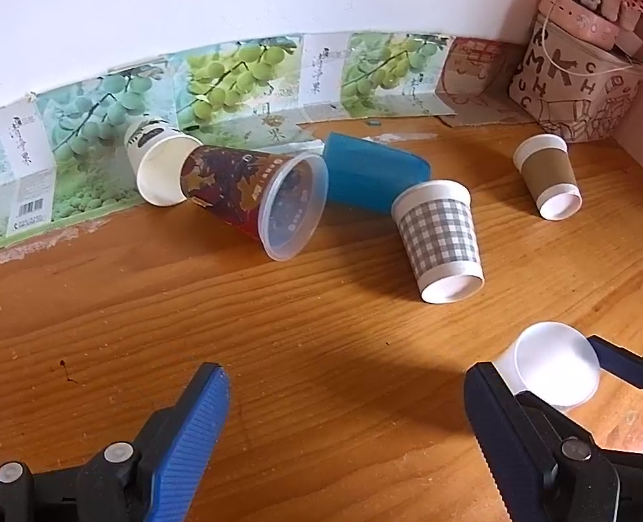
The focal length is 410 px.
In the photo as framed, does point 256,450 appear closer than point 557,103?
Yes

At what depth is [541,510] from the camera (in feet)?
0.203

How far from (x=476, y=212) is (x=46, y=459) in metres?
0.455

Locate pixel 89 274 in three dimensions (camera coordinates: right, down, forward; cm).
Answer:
(-20.4, 1.2, 31.8)

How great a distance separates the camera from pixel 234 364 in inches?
11.27

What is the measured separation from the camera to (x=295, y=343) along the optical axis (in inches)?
11.87

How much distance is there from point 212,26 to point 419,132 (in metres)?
0.283

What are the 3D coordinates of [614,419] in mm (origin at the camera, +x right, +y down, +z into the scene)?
(258, 141, 273)

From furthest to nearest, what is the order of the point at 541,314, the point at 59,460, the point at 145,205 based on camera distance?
the point at 145,205, the point at 541,314, the point at 59,460

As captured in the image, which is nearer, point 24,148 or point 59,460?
point 59,460

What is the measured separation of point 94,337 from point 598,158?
708mm

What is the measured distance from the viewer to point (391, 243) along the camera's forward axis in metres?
0.372

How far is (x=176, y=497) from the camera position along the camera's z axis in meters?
0.076

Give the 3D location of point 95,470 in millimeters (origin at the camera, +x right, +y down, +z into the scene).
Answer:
(-50, 45, 70)

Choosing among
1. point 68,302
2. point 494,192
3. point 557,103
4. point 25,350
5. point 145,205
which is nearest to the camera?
point 25,350

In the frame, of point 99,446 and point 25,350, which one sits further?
point 25,350

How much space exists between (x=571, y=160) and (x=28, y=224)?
2.306ft

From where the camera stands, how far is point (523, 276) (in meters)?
0.363

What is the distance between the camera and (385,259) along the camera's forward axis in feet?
1.177

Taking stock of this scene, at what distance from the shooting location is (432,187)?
12.67 inches

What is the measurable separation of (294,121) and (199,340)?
0.297m

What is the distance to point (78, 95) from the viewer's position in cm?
35.0

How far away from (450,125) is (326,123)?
0.170 m
